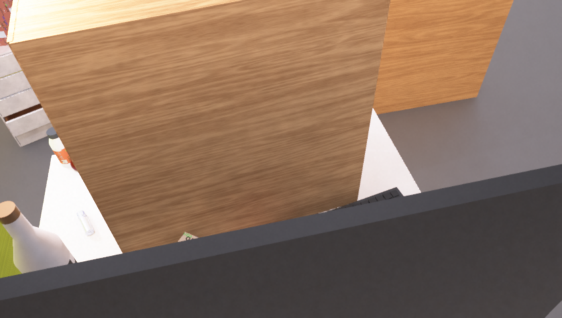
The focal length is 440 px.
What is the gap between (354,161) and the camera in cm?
90.4

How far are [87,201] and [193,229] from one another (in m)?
0.317

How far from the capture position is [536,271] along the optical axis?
1.779 ft

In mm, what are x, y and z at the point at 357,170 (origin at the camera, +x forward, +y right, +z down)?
(930, 161, 24)

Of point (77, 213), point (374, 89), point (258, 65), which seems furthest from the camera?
point (77, 213)

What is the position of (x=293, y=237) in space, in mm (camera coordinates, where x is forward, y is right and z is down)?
(367, 10, 65)

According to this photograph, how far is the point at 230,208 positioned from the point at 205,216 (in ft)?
0.170

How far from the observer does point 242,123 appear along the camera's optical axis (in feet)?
2.399

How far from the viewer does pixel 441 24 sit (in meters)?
2.124

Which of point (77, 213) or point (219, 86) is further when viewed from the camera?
point (77, 213)

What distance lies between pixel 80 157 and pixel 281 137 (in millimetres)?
328

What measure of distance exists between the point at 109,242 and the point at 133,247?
0.124 meters

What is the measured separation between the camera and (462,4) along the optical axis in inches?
81.47

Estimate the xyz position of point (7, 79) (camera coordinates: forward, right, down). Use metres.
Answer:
(2.113, -1.306, -0.382)

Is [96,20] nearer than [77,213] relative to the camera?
Yes

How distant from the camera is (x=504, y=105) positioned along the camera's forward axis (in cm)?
250.2

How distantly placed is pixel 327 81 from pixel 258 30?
163mm

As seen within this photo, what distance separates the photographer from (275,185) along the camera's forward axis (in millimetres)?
873

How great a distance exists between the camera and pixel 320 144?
0.832 metres

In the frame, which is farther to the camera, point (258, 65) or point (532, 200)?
point (258, 65)

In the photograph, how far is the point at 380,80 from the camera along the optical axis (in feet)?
7.529

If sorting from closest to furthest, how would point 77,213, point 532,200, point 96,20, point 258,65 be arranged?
point 532,200, point 96,20, point 258,65, point 77,213

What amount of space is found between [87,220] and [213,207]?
32.4 cm
